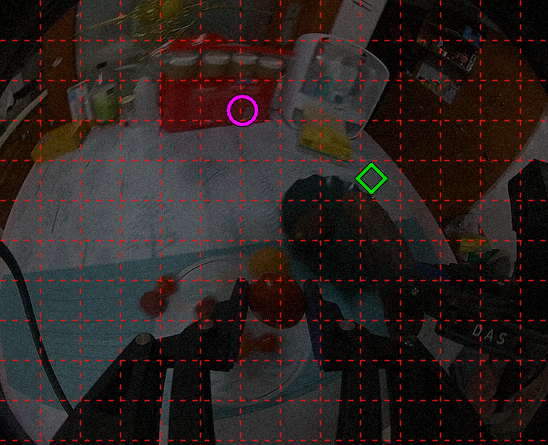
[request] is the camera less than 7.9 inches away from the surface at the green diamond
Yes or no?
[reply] No.
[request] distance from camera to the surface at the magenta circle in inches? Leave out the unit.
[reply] 17.5
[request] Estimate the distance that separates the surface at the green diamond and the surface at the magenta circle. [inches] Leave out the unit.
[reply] 14.6
